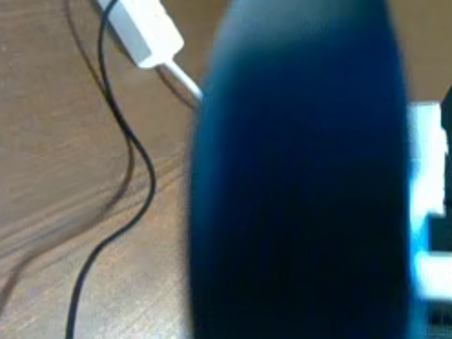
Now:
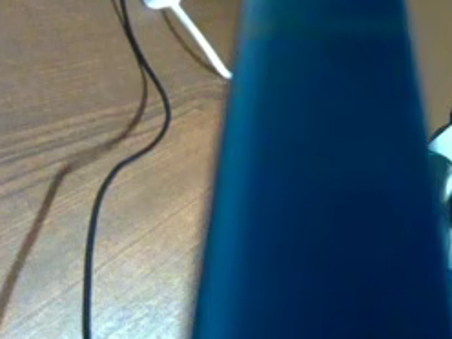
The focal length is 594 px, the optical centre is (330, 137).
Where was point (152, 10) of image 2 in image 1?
[144, 69]
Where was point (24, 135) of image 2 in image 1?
[6, 232]
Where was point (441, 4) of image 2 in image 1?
out of view
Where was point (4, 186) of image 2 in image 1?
out of view
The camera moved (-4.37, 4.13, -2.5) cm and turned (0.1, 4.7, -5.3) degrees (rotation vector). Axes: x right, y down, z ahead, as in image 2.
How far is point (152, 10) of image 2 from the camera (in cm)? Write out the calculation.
In image 1: (144, 69)
Lens distortion: small
With the camera's turn undone = (144, 69) rotated by (-0.1, -4.7, 5.3) degrees = (96, 48)
Shift in x = 96 - 152 = -56 px
Pixels from centre = 96 - 330 = -234 px
Depth = (focal length * move right - pixels from centre * move ahead) / shift = (594 * (-4.37) - (-234) * (-2.5)) / (-56) = (-2595.78 - 585) / (-56) = -3180.78 / (-56) = 56.8 cm
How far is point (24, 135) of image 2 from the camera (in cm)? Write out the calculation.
In image 1: (6, 232)
Lens distortion: small
With the camera's turn undone = (6, 232) rotated by (-0.1, -4.7, 5.3) degrees = (-68, 204)
Shift in x = -68 - 24 = -92 px
Pixels from centre = -68 - 330 = -398 px
Depth = (focal length * move right - pixels from centre * move ahead) / shift = (594 * (-4.37) - (-398) * (-2.5)) / (-92) = (-2595.78 - 995) / (-92) = -3590.78 / (-92) = 39.0 cm
